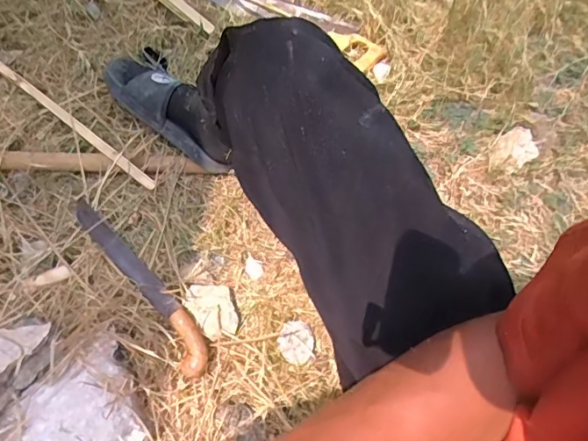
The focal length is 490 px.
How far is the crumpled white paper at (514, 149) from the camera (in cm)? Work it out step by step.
Edge pixels: (489, 165), (533, 137)
Real size ≈ 8.6 cm
Apparent size = √((533 - 489)² + (165 - 137)²) = 52 px
Depth = focal length · real size / apparent size = 490 · 8.6 / 52 = 81.0 cm
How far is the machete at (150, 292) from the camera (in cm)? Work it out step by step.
Edge pixels: (83, 198), (203, 373)
Real size ≈ 31.3 cm
Apparent size = √((203 - 83)² + (373 - 198)²) = 212 px
Depth = focal length · real size / apparent size = 490 · 31.3 / 212 = 72.3 cm
